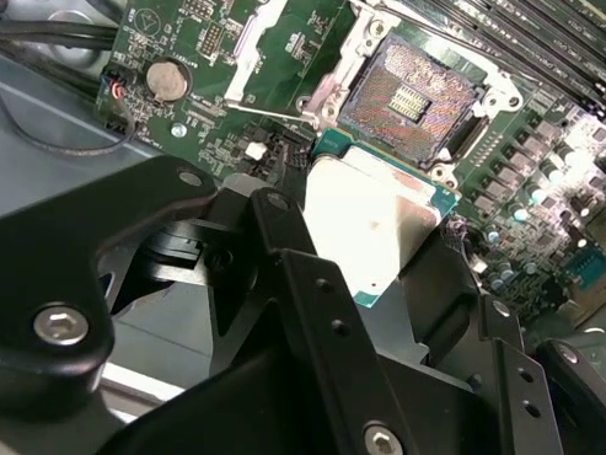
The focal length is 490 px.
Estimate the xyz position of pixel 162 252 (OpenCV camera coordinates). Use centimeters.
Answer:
(-3.1, 0.6, 10.9)

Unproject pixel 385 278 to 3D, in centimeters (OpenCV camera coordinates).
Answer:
(2.7, 1.7, 16.0)

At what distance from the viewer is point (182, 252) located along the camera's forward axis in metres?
0.110

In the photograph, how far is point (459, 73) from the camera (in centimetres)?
24.0

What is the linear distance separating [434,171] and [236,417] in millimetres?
221

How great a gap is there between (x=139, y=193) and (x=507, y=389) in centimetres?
7.9

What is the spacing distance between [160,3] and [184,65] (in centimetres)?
3.0

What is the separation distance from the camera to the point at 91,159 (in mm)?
240

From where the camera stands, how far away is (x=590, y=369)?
109 millimetres

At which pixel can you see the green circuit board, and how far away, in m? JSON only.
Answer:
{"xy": [186, 15], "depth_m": 0.235}

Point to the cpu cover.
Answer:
[261, 31]

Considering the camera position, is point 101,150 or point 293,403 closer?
point 293,403

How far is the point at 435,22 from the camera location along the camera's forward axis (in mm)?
229

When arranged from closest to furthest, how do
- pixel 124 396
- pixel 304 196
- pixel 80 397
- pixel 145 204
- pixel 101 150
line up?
pixel 80 397 < pixel 145 204 < pixel 304 196 < pixel 124 396 < pixel 101 150

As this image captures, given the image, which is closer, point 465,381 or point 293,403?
point 293,403

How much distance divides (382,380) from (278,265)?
0.030 m

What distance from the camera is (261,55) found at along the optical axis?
9.57 inches

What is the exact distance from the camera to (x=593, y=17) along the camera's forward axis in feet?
0.728

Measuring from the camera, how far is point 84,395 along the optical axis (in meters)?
0.065
